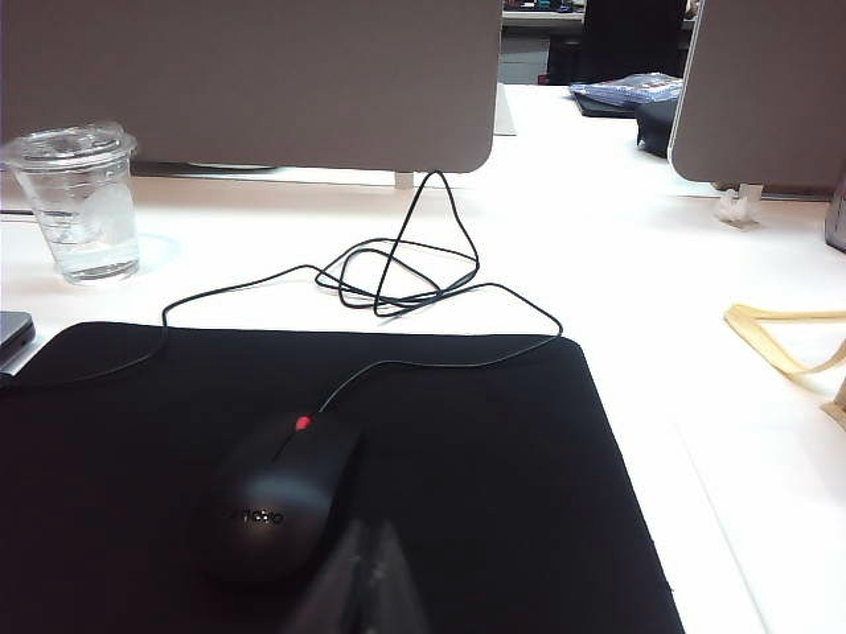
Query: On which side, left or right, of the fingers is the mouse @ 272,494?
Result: left
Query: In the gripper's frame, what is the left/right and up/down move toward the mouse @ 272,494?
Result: 2.4 inches to the left, 4.7 inches down
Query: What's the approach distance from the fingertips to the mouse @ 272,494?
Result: 4.6 inches
